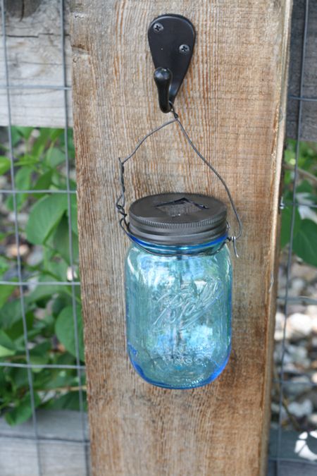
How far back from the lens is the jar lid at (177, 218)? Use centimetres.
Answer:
About 71.8 centimetres from the camera.
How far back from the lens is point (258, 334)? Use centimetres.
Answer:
About 80.6 centimetres from the camera.
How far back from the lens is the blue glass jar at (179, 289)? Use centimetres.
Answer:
About 75.0 centimetres from the camera.
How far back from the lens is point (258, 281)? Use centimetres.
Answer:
About 78.5 centimetres from the camera.
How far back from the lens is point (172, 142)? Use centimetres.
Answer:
About 75.3 centimetres from the camera.
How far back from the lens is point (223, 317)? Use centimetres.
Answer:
About 77.7 centimetres from the camera.
